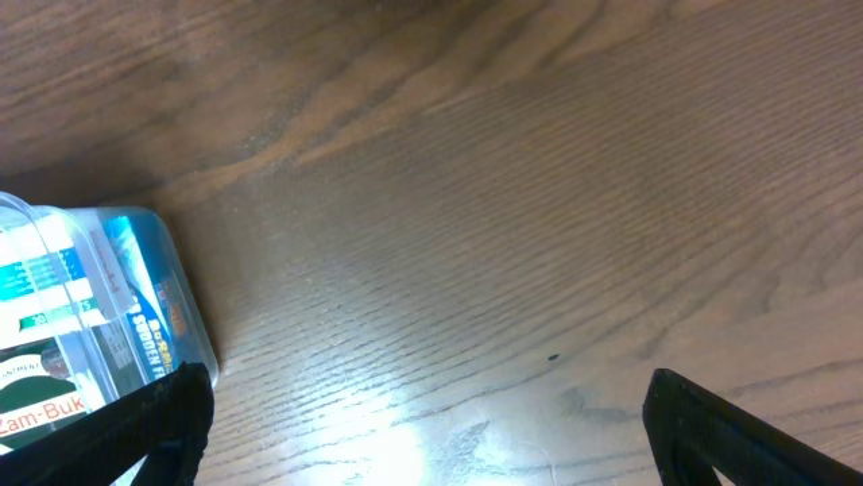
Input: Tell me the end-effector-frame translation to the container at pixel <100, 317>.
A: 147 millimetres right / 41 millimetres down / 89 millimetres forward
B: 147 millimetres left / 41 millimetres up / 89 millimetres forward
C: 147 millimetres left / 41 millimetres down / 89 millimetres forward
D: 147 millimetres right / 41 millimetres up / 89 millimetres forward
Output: C
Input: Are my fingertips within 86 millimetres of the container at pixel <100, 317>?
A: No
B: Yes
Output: A
